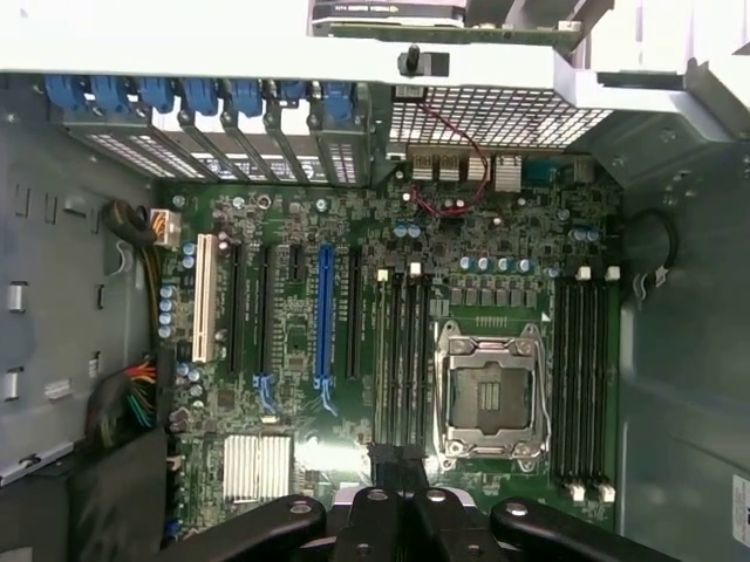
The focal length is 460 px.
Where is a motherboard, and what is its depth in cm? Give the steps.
Location: (340, 321)
Endpoints: (175, 349), (617, 342)
Size in pixels = √((617 - 175)² + (349 - 342)²) = 442 px
Physical size ≈ 30.8 cm
Distance from the camera = focal length × physical size / size in pixels = 460 × 30.8 / 442 = 32.1 cm
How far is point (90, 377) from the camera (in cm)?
25.8
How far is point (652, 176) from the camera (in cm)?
25.1
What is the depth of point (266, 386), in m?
0.308
